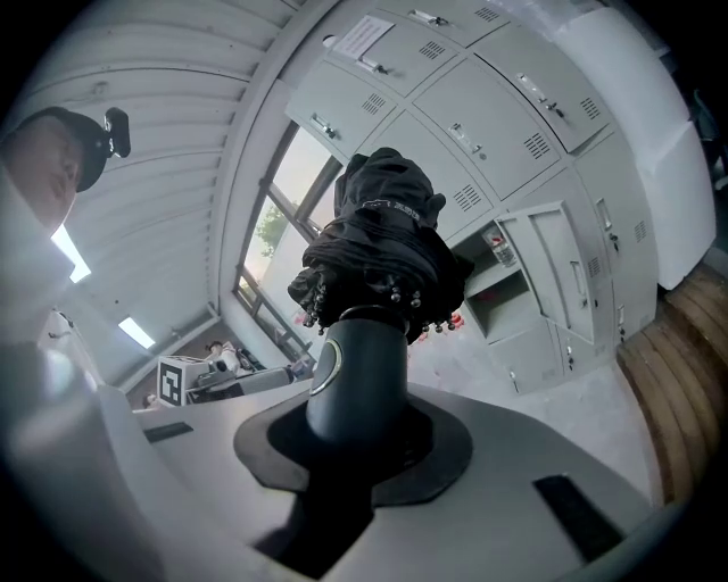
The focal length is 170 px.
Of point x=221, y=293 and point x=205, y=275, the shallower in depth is point x=205, y=275.
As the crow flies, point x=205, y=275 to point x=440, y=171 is 366 cm.
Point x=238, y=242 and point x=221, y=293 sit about 150 cm from each other.
